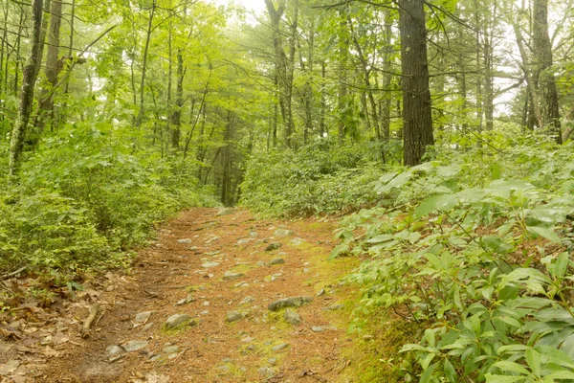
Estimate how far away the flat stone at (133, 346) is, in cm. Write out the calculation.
Edge pixels: (123, 348), (148, 342)
True size ≈ 25.8 cm
Apparent size = √((148 - 123)² + (348 - 342)²) = 26 px
Focal length ≈ 350 px
Depth = focal length · true size / apparent size = 350 · 25.8 / 26 = 347.3 cm
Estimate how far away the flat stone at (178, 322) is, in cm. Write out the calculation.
Edge pixels: (164, 326), (196, 320)
True size ≈ 35.5 cm
Apparent size = √((196 - 164)² + (326 - 320)²) = 33 px
Depth = focal length · true size / apparent size = 350 · 35.5 / 33 = 376.5 cm
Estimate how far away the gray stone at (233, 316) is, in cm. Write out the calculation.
Edge pixels: (225, 319), (242, 314)
True size ≈ 19.7 cm
Apparent size = √((242 - 225)² + (319 - 314)²) = 18 px
Depth = focal length · true size / apparent size = 350 · 19.7 / 18 = 383.1 cm
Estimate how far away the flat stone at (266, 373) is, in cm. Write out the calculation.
Edge pixels: (258, 371), (275, 371)
True size ≈ 13.6 cm
Apparent size = 275 - 258 = 17 px
Depth = focal length · true size / apparent size = 350 · 13.6 / 17 = 280.0 cm
